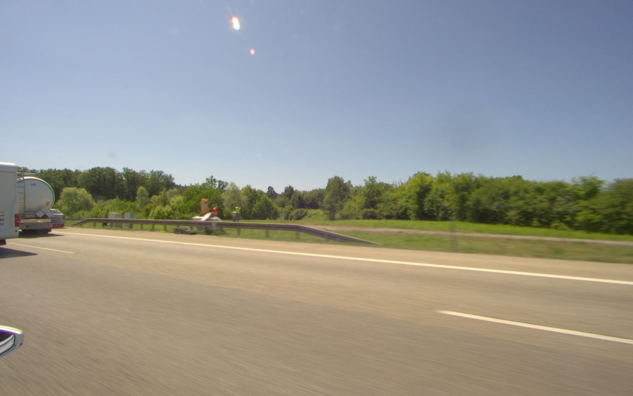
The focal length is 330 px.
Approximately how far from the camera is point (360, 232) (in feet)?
65.1

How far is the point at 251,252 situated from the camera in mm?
11060

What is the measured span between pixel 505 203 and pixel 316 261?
24259 mm

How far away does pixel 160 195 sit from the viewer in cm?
6908

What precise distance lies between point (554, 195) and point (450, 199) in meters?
7.90

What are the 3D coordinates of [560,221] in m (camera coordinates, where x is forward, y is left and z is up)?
(24.25, -17.93, -1.65)

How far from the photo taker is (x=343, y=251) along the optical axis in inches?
443

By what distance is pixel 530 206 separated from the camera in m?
25.7

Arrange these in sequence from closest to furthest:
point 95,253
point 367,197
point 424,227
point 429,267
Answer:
point 429,267
point 95,253
point 424,227
point 367,197

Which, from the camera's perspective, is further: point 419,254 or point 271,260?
point 419,254

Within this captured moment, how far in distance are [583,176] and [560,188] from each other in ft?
6.56

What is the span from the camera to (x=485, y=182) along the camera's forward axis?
118ft

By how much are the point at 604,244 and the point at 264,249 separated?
49.3ft

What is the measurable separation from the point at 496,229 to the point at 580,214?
17.1 feet

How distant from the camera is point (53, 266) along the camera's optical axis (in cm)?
819

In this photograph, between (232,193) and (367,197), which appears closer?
(367,197)

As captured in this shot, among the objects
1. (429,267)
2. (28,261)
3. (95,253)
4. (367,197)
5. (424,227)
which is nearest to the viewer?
(429,267)

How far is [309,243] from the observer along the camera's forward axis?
557 inches

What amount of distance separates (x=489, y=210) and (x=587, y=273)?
23067 millimetres

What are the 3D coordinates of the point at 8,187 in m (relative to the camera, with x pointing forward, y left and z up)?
(10.16, 9.50, 0.33)

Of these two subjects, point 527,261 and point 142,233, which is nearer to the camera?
point 527,261

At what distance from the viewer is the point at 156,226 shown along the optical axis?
79.6ft

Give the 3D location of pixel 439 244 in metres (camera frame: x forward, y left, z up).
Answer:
(14.21, -5.31, -1.93)
